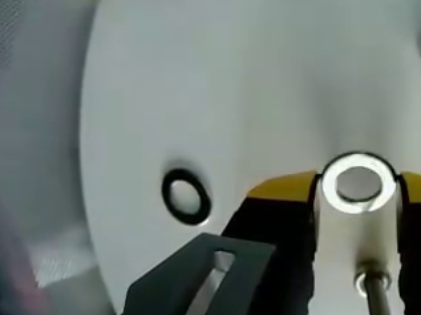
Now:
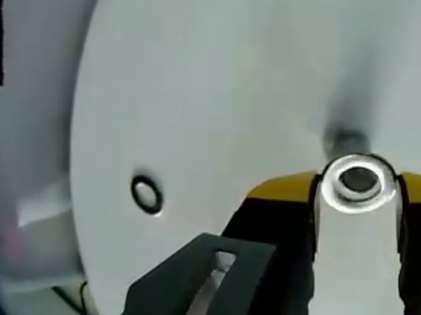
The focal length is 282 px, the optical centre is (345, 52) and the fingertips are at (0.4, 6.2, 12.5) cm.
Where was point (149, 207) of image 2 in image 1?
[190, 214]
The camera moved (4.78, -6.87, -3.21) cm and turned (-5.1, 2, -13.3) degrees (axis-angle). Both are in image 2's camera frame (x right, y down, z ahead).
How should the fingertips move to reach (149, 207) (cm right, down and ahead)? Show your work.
Match in image 1: (190, 214)
Lens distortion: too large to triangulate
Depth ≈ 16.4 cm
Right of the camera ≈ -16.2 cm
Down from the camera ≈ 12.8 cm
From the fingertips = (right, down, depth) - fingertips = (-16.2, 12.8, 16.4) - (0.4, 6.2, 12.5) = (-16.6, 6.6, 3.9) cm
Would closing now pinch that exact spot? no
